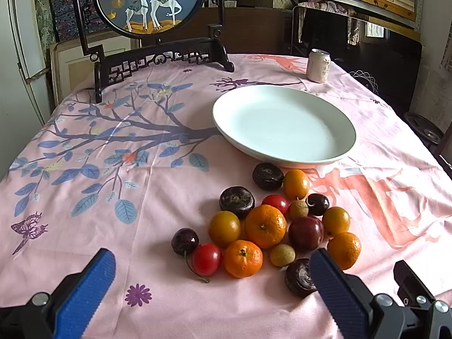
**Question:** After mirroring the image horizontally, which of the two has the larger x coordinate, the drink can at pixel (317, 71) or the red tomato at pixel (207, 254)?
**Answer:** the red tomato

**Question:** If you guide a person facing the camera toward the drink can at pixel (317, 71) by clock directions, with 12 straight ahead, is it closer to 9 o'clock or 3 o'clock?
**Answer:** 9 o'clock

